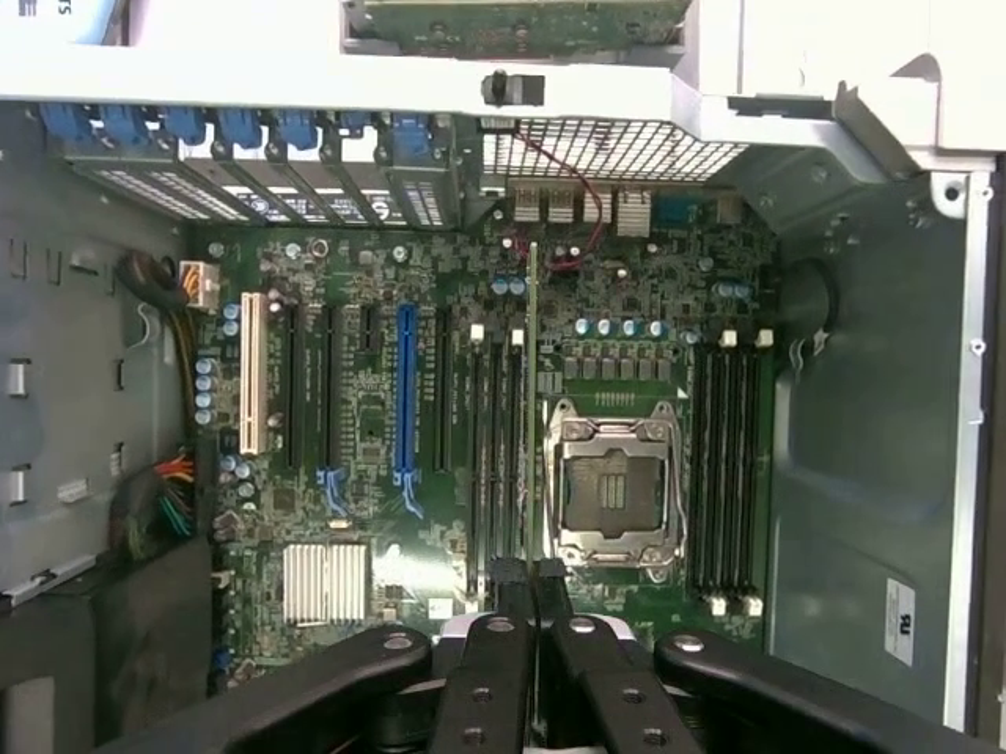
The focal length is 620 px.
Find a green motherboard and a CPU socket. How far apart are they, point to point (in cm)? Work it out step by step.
Green motherboard: pixel (425, 357), depth: about 34.3 cm
CPU socket: pixel (613, 490), depth: about 34.7 cm
Offset in the image plane: about 12.9 cm
Depth offset = 34.7 - 34.3 = 0.4 cm
Distance = sqrt(offset in the image plane^2 + depth offset^2) = sqrt(12.9^2 + 0.4^2) = 12.9 cm
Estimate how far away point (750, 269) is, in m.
0.348
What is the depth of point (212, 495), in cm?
33.1
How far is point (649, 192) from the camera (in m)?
0.315
